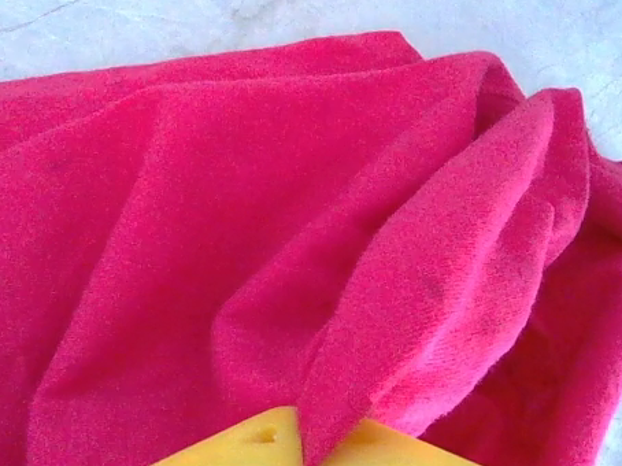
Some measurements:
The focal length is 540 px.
the spot at (25, 67) z distance from camera = 0.19 m
the spot at (499, 166) z distance from camera = 0.14 m
the spot at (598, 180) z distance from camera = 0.22 m
the spot at (203, 44) z distance from camera = 0.22 m
the spot at (455, 280) z distance from camera = 0.10 m
the spot at (548, 272) z distance from camera = 0.22 m
